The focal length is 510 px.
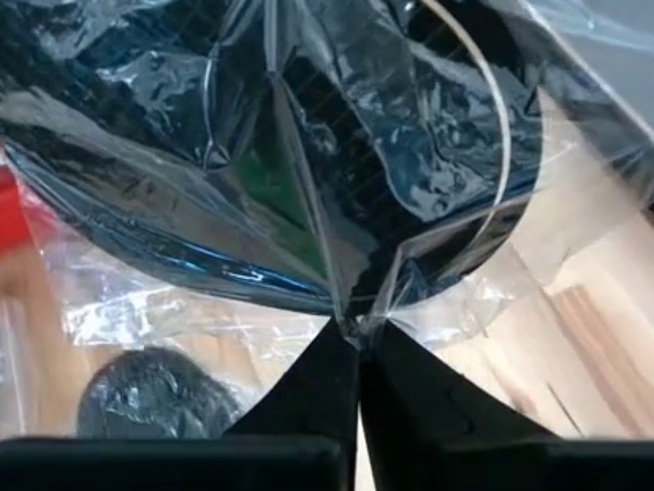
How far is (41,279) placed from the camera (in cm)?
31.8

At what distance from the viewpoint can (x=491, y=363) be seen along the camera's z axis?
11.51 inches

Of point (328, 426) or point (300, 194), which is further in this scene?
point (300, 194)

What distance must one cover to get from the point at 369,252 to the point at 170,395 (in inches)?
8.08

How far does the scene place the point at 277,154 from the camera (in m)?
0.111

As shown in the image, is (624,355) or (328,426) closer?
(328,426)

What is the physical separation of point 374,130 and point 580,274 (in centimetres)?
25.5

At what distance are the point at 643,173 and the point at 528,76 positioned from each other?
289mm

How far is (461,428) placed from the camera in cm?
6.1

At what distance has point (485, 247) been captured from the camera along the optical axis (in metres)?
0.114

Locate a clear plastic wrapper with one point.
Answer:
(262, 132)

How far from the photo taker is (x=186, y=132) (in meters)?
0.112

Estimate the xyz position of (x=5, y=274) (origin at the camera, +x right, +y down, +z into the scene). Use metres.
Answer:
(-0.205, 0.019, 0.319)

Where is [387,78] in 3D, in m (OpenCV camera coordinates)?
(0.013, -0.035, 0.109)

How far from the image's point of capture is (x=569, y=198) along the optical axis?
0.340 meters

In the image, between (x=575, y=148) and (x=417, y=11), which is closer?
(x=417, y=11)

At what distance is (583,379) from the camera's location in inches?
11.33
